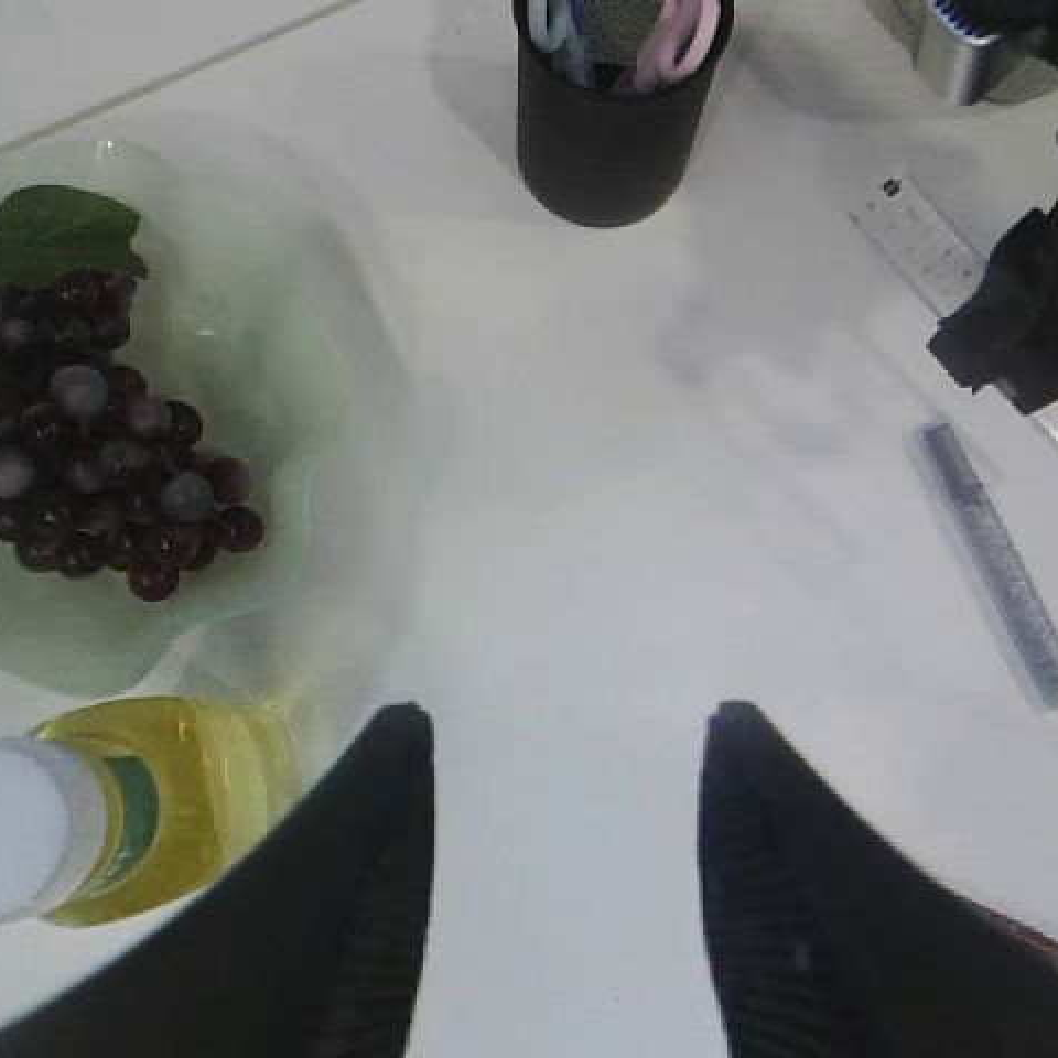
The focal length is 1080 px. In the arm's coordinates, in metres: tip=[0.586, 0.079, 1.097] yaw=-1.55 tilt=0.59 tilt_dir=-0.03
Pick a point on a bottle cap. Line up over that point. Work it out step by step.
Bottle cap: at (3, 827)
Where the gripper would land: (527, 744)
Gap right in the picture ≈ -0.117 m
Gap up in the picture ≈ -0.016 m
Picture right, in the arm's axes = (cos(yaw), sin(yaw)) = (cos(-1.55), sin(-1.55)) = (0.021, -1.000)
Picture up, in the arm's axes = (-sin(yaw), cos(yaw)) = (1.000, 0.021)
Move = gap right × picture right + gap up × picture up = -0.117 × (0.021, -1.000) + (-0.016) × (1.000, 0.021) = (-0.018, 0.117) m
Goal = tip + move = (0.586, 0.079) + (-0.018, 0.117) = (0.568, 0.196) m
Length of the move = √((-0.018)² + 0.117²) = 0.118 m
Already lined up (within 0.02 m)? 0.118 ≥ 0.02, so no
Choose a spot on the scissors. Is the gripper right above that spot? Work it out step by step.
Scissors: at (677, 42)
Where the gripper would land: (527, 744)
Gap right in the picture ≈ 0.050 m
Gap up in the picture ≈ 0.255 m
Picture right, in the arm's axes = (cos(yaw), sin(yaw)) = (cos(-1.55), sin(-1.55)) = (0.021, -1.000)
Picture up, in the arm's axes = (-sin(yaw), cos(yaw)) = (1.000, 0.021)
Move = gap right × picture right + gap up × picture up = 0.050 × (0.021, -1.000) + 0.255 × (1.000, 0.021) = (0.256, -0.045) m
Goal = tip + move = (0.586, 0.079) + (0.256, -0.045) = (0.842, 0.034) m
Length of the move = √(0.256² + (-0.045)²) = 0.260 m
Lined up (within 0.02 m)? 0.260 ≥ 0.02, so no
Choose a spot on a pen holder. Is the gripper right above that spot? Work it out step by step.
Pen holder: at (605, 155)
Where the gripper would land: (527, 744)
Gap right in the picture ≈ 0.027 m
Gap up in the picture ≈ 0.234 m
Picture right, in the arm's axes = (cos(yaw), sin(yaw)) = (cos(-1.55), sin(-1.55)) = (0.021, -1.000)
Picture up, in the arm's axes = (-sin(yaw), cos(yaw)) = (1.000, 0.021)
Move = gap right × picture right + gap up × picture up = 0.027 × (0.021, -1.000) + 0.234 × (1.000, 0.021) = (0.235, -0.022) m
Goal = tip + move = (0.586, 0.079) + (0.235, -0.022) = (0.821, 0.057) m
Length of the move = √(0.235² + (-0.022)²) = 0.236 m
Lined up (within 0.02 m)? 0.236 ≥ 0.02, so no
